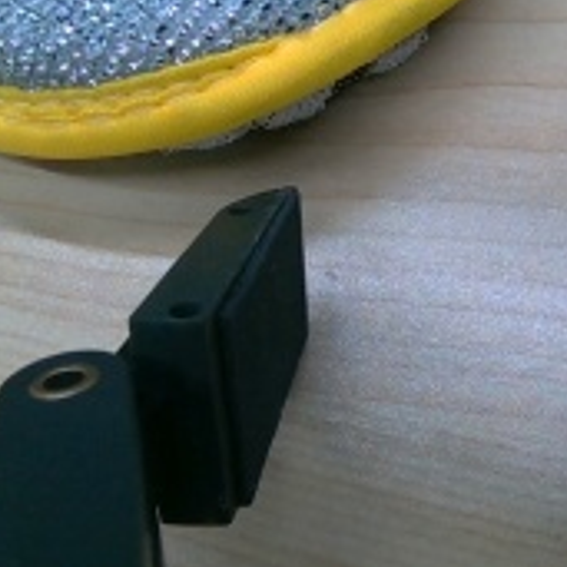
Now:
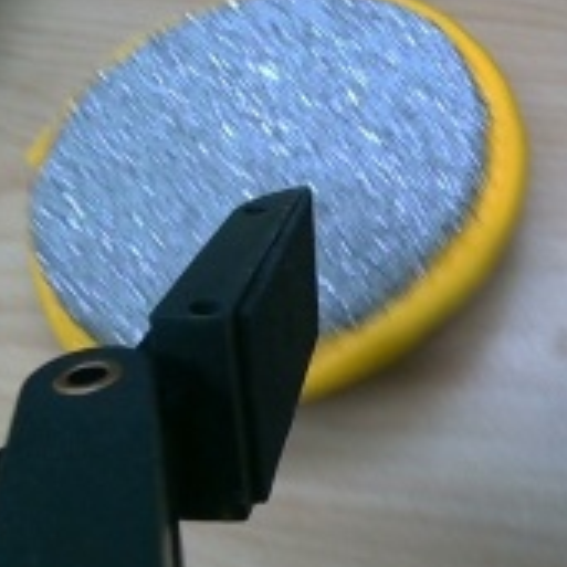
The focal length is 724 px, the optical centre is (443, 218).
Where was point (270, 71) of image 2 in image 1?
out of view
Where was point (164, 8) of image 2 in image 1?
out of view
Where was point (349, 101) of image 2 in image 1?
out of view
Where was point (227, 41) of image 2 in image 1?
out of view
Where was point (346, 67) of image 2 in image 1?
out of view
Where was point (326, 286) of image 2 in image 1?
out of view
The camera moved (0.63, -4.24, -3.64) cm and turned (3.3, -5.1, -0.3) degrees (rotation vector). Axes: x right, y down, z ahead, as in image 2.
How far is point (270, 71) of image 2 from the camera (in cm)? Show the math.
Same point in image 1: out of view, so can't triangulate
Estimated depth ~ 17.5 cm
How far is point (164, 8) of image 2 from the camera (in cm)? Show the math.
Same point in image 1: out of view, so can't triangulate
Estimated depth ~ 23.6 cm
